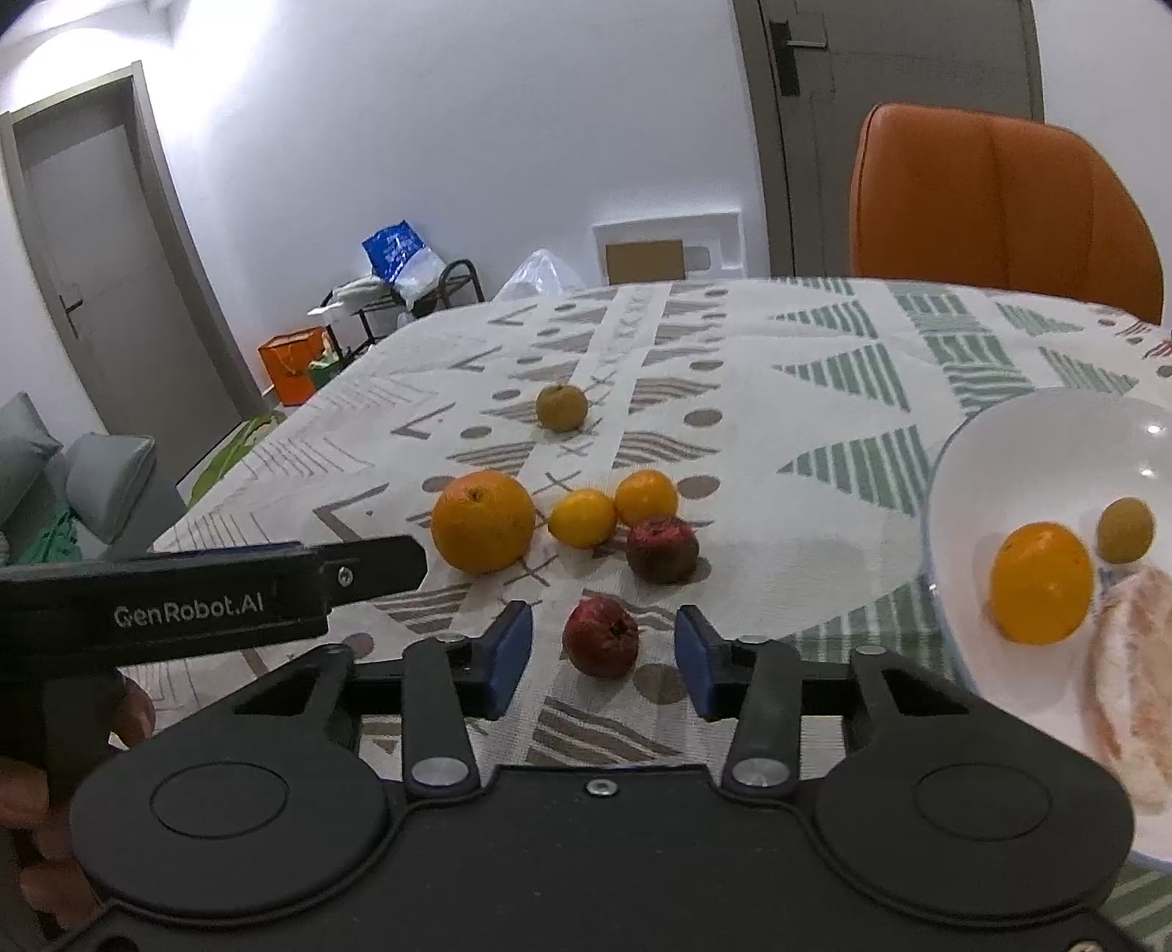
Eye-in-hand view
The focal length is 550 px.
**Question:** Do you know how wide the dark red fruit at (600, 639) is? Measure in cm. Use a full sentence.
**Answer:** A gripper closing on the dark red fruit at (600, 639) needs an opening of about 2.3 centimetres.

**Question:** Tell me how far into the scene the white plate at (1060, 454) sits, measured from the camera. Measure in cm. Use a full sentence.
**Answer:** From the viewpoint of this photo, the white plate at (1060, 454) is 16.5 centimetres away.

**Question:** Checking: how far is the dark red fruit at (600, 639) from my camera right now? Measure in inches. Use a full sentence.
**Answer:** The dark red fruit at (600, 639) sits 6.3 inches from the camera.

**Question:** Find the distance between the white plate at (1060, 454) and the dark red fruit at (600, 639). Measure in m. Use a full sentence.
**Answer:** Between the white plate at (1060, 454) and the dark red fruit at (600, 639), the distance is 0.196 metres.

